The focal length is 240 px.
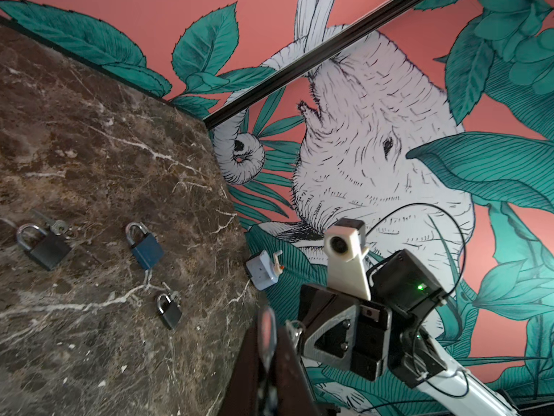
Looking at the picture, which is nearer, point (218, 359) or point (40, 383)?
point (40, 383)

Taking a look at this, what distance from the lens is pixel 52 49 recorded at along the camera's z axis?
355 millimetres

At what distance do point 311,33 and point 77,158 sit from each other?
622 mm

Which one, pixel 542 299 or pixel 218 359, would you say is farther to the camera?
pixel 542 299

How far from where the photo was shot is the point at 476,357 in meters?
0.682

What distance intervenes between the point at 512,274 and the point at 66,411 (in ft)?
2.917

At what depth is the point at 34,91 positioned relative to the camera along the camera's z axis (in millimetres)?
309

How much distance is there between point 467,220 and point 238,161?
67.3 cm

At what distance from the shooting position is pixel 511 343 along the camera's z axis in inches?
25.94

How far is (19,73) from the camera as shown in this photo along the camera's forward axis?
29.8cm

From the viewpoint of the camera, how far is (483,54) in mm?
631

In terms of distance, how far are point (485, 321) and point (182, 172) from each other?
0.843 metres

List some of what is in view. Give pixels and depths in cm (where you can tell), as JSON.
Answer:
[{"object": "thin black cable", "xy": [421, 204]}, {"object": "green light", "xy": [420, 286], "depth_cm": 30.9}]

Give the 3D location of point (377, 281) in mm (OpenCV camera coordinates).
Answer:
(134, 91, 337)

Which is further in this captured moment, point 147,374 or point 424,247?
point 424,247

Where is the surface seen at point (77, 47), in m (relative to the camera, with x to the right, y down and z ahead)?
(-0.358, -0.270, 0.412)

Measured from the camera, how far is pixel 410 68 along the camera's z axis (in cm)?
67.8

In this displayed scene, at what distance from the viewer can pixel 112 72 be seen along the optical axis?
486 millimetres
